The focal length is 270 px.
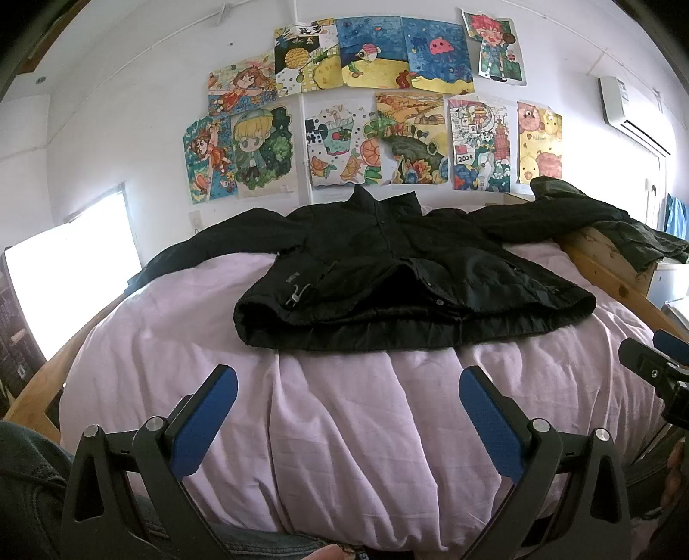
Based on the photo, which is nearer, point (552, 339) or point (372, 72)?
point (552, 339)

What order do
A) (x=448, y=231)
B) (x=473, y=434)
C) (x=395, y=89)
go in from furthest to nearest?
(x=395, y=89), (x=448, y=231), (x=473, y=434)

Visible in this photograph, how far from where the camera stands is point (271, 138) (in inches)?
33.42

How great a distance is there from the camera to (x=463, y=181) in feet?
2.886

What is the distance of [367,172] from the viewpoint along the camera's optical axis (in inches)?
35.37

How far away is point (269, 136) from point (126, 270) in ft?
3.609

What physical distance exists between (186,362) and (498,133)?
116.8 centimetres

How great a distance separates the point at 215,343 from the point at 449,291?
0.263 meters

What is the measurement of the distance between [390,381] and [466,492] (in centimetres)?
12.5

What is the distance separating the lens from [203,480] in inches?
6.09

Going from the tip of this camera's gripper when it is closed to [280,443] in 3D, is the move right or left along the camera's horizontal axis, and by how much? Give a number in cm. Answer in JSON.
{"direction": "left", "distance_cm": 5.2}

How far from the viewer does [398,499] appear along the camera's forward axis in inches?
5.90

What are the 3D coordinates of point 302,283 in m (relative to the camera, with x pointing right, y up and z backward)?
(-0.046, 0.007, -0.285)

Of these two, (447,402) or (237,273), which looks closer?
(447,402)

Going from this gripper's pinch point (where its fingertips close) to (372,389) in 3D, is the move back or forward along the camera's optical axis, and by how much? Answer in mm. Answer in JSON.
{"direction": "forward", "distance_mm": 90}

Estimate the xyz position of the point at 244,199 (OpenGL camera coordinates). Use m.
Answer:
(-0.404, 0.365, -0.967)

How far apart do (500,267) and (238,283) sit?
1.295 ft

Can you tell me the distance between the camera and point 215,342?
0.865ft

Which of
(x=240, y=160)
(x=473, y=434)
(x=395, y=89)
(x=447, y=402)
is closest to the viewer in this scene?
(x=473, y=434)

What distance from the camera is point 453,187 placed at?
897 millimetres

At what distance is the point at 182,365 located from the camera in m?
0.235

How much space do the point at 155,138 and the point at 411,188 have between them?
1175 millimetres

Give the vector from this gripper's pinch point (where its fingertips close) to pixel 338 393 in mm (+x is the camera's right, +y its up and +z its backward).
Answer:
(-5, -57, -90)

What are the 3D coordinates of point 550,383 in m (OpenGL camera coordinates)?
(0.206, -0.094, -0.191)

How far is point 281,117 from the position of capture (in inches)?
31.88

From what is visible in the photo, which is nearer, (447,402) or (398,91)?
(447,402)

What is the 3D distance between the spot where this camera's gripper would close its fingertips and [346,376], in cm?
11.3
